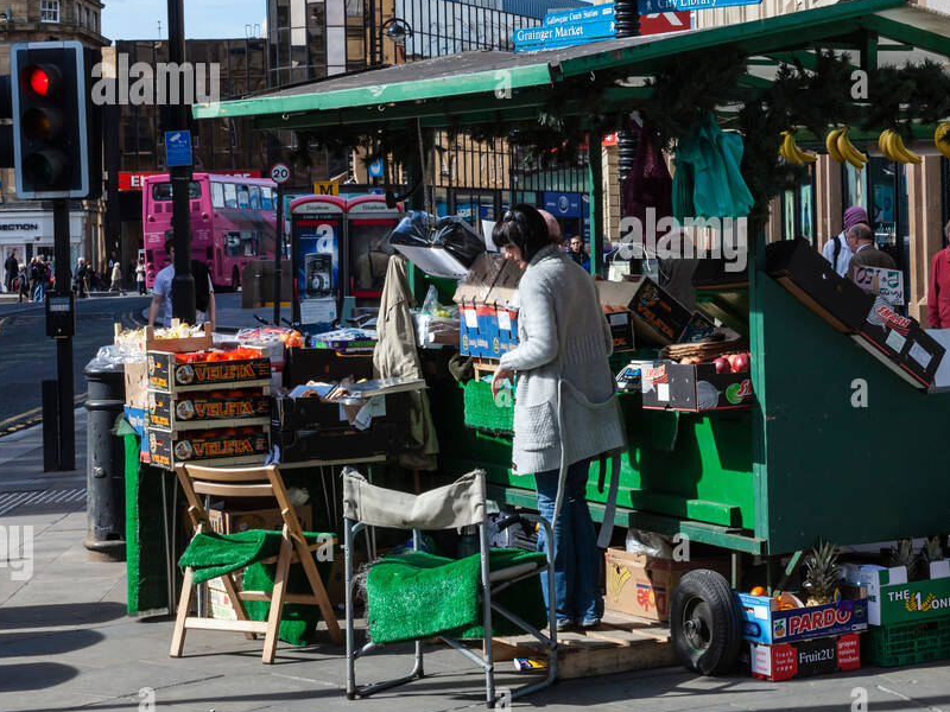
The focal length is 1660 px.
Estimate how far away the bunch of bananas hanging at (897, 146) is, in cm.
869.5
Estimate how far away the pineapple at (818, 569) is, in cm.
720.7
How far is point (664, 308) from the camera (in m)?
8.367
